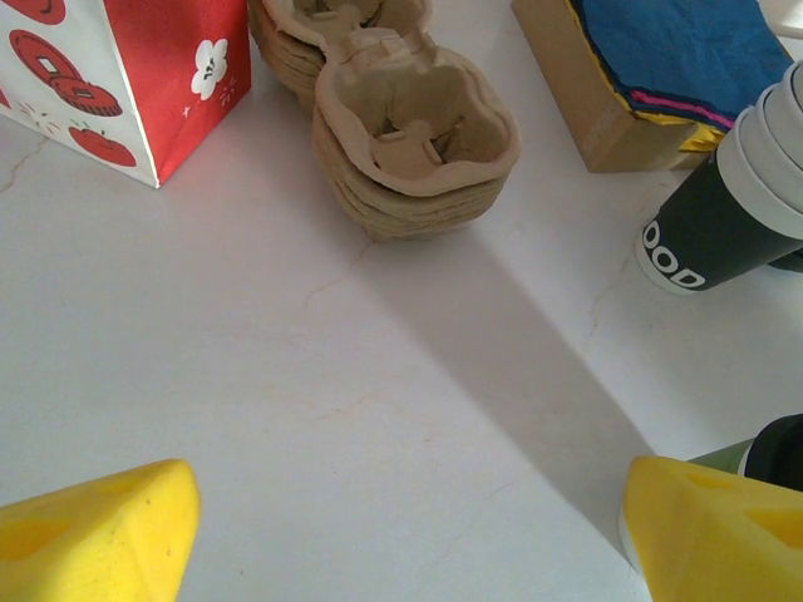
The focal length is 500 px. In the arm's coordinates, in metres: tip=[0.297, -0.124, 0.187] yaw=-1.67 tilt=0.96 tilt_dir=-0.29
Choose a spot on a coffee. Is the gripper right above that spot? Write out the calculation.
Coffee: pixel (768, 455)
Going straight down, the gripper lands at: (324, 533)
Gap right in the image ≈ 0.160 m
Gap up in the image ≈ 0.021 m
Image right, in the arm's axes = (cos(yaw), sin(yaw)) = (cos(-1.67), sin(-1.67)) = (-0.099, -0.995)
Image up, in the arm's axes = (-sin(yaw), cos(yaw)) = (0.995, -0.099)
Move = gap right * image right + gap up * image up = 0.160 * (-0.099, -0.995) + 0.021 * (0.995, -0.099) = (0.005, -0.161) m
New position = tip + move = (0.297, -0.124) + (0.005, -0.161) = (0.302, -0.285) m
Distance to move = sqrt(0.005^2 + (-0.161)^2) = 0.161 m
Lined up (within 0.02 m)? 0.161 >= 0.02, so no
